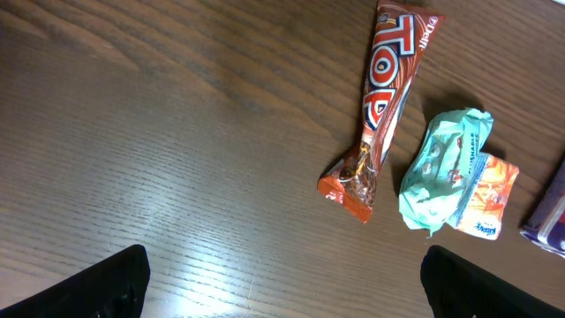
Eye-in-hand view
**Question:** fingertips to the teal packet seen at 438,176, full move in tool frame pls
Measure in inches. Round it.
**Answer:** Shift 5 inches right, 2 inches down and 6 inches forward.

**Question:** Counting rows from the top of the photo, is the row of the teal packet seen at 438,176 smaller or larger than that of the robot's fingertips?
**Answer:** The row number is smaller for the teal packet seen at 438,176.

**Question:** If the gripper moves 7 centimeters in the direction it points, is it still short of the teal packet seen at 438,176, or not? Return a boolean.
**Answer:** true

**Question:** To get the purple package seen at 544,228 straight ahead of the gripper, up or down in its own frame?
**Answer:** It's down.

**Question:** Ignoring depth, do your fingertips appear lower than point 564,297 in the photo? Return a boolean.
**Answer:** False.

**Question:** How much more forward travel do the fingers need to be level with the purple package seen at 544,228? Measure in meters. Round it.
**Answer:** Estimated 0.16 meters.

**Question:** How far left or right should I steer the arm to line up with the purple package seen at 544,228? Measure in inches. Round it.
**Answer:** Estimate: 11 inches right.

